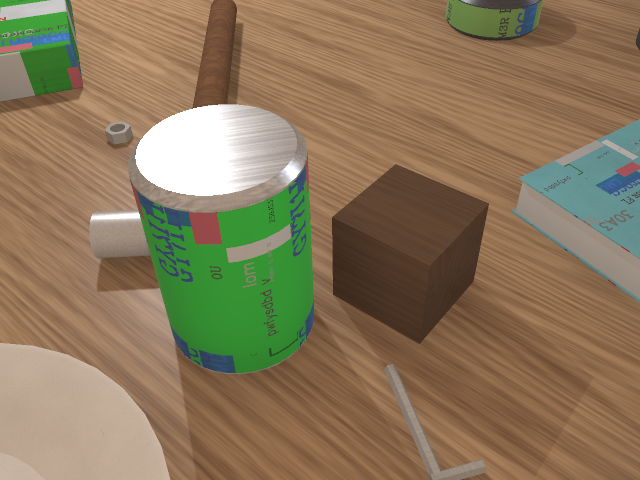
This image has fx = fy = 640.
The can at x=229, y=233 less wide than 5cm?
no
From the image, estimate how long the can at x=229, y=233 really is.
12.5cm
